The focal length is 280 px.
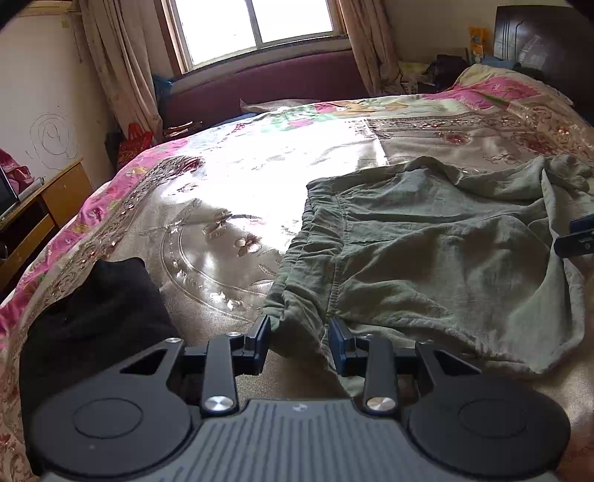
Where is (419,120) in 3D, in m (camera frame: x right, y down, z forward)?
(0.349, -0.402, 0.678)

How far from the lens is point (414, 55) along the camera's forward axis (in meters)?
1.60

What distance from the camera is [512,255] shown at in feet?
0.68

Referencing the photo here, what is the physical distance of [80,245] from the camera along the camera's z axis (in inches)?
20.17

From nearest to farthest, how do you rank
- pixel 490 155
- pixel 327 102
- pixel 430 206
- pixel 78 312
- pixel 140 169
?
1. pixel 78 312
2. pixel 430 206
3. pixel 490 155
4. pixel 140 169
5. pixel 327 102

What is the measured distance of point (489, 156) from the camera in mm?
465

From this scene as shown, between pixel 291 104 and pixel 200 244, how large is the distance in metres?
1.70

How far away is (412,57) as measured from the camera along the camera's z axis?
1622mm

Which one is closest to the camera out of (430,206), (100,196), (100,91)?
(430,206)

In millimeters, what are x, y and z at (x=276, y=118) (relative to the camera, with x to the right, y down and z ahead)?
(-93, -560, 1001)

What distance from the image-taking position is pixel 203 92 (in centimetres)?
179.4

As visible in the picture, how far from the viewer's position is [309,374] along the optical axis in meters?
0.19

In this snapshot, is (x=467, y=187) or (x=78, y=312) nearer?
(x=78, y=312)

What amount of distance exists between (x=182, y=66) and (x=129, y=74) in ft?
1.54

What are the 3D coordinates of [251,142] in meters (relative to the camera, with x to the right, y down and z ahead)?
(-0.137, -0.333, 0.741)

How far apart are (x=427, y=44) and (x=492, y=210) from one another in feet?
6.99

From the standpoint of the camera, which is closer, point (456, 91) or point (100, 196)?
point (100, 196)

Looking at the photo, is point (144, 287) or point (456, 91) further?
point (456, 91)

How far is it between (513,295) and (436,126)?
0.61 meters

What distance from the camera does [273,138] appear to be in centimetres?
74.0

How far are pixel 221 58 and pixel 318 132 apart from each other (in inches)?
73.72

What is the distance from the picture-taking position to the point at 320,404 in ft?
0.20

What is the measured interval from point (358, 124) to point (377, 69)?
1529mm
